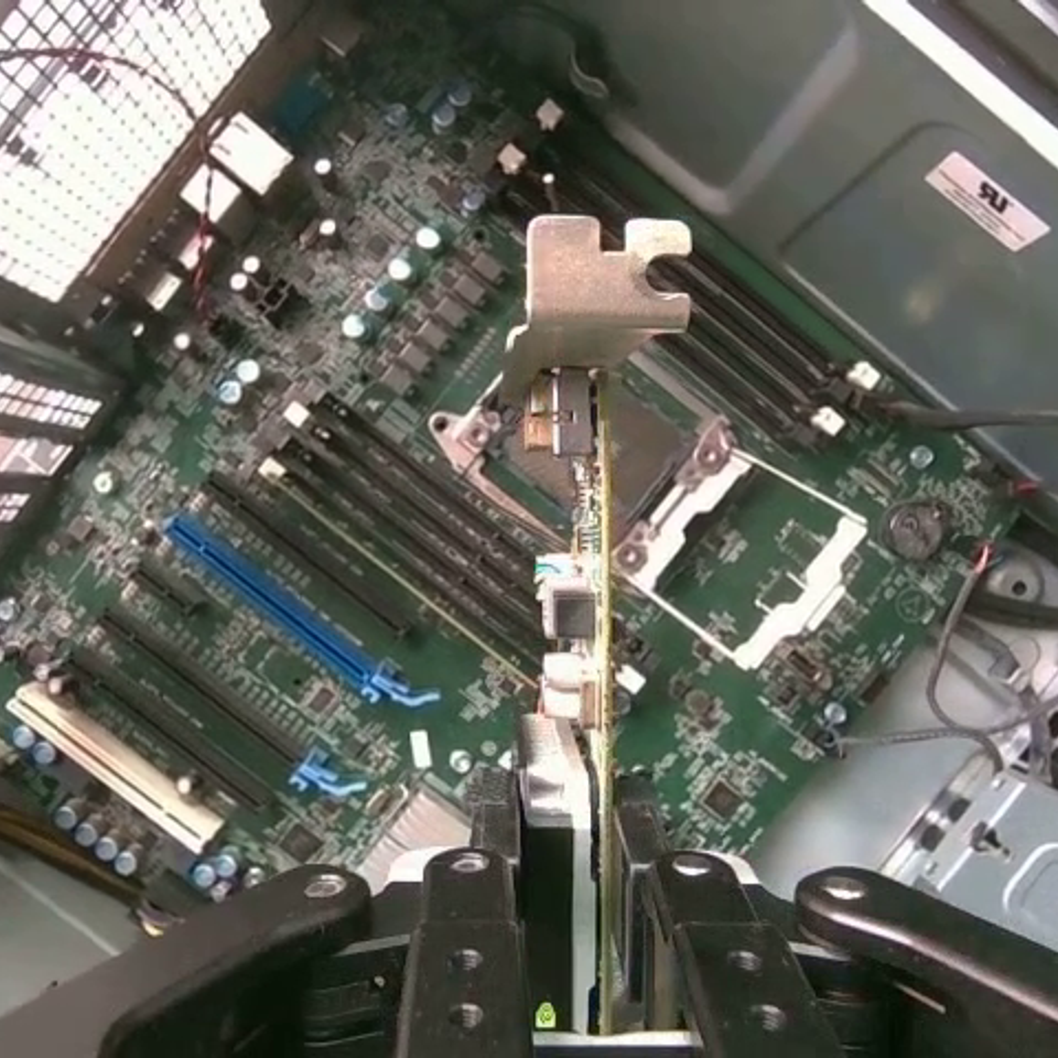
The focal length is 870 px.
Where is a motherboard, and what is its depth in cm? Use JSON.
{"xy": [267, 616], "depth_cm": 31.6}
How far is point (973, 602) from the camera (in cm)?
33.7
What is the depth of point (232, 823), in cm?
31.9
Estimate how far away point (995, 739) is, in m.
0.339
